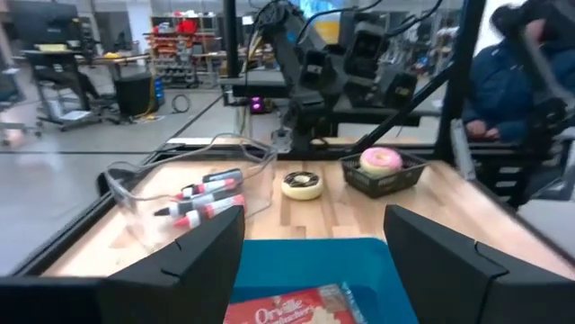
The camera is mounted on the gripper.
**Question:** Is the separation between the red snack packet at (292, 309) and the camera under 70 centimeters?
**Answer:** yes

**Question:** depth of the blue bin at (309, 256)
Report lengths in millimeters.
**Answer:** Estimated at 354 millimeters.

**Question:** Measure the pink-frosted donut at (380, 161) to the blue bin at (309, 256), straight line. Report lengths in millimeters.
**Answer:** The distance is about 301 millimeters.

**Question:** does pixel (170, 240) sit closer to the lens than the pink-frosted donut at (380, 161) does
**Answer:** yes

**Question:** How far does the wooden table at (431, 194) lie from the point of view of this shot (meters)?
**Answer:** The depth is 0.582 meters.

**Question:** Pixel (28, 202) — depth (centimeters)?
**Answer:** Depth: 218.3 centimeters.

